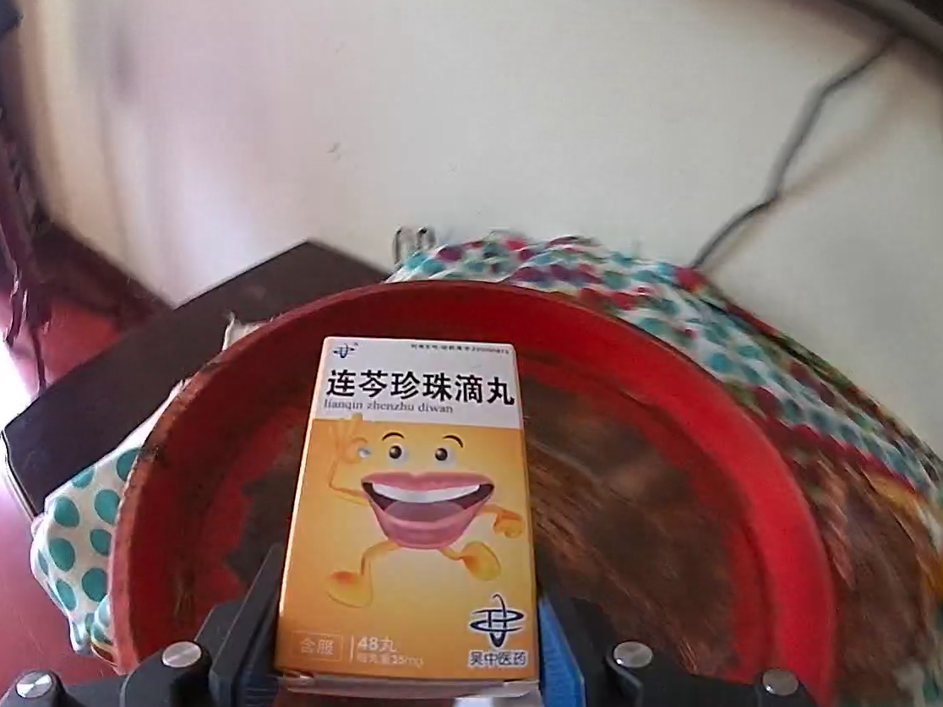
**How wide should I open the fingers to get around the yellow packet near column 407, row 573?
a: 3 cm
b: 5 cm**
b

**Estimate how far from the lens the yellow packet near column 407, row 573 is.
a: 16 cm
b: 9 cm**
b

